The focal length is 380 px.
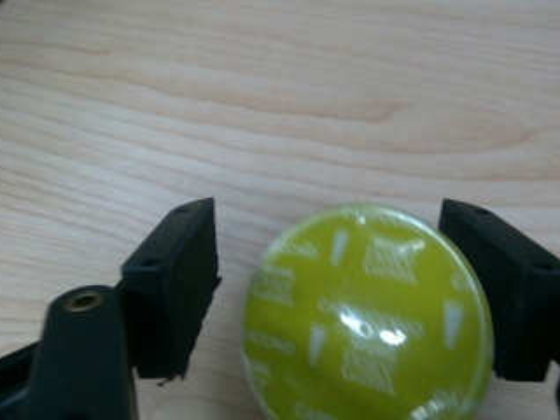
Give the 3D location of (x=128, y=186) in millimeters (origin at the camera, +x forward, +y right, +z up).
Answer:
(139, -55, 9)

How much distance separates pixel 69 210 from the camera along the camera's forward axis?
0.135 metres

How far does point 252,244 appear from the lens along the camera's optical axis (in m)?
0.127

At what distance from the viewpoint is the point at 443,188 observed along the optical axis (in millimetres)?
136

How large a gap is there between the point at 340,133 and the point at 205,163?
53 millimetres

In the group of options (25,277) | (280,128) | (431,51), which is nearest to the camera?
(25,277)

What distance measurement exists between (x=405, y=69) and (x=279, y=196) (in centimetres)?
8.5

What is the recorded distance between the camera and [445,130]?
14.9cm

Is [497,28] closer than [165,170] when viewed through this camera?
No

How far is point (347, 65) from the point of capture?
168 millimetres

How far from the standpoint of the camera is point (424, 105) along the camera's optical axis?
15.6 centimetres

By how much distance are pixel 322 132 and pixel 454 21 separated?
0.096m

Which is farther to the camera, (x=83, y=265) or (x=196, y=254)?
(x=83, y=265)

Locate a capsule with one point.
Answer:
[368,315]

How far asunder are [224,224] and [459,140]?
9.6 cm

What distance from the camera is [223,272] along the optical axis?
0.122 meters

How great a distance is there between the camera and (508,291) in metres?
0.070

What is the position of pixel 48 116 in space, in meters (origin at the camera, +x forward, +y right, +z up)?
(0.156, -0.095, 0.038)
